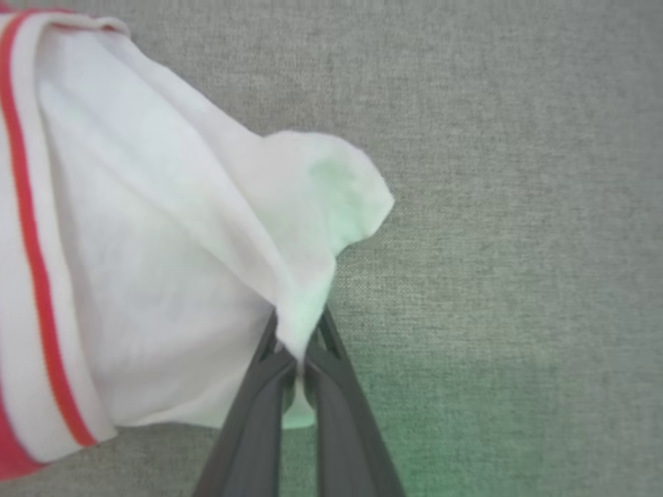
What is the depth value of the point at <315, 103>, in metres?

0.111 metres

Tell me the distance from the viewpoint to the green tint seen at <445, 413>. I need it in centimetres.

10.1 centimetres

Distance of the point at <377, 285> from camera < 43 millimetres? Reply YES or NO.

NO

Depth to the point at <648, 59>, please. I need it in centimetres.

14.4 centimetres

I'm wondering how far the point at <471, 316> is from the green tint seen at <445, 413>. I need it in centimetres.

2.9 centimetres

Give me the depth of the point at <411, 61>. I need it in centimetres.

12.1 centimetres

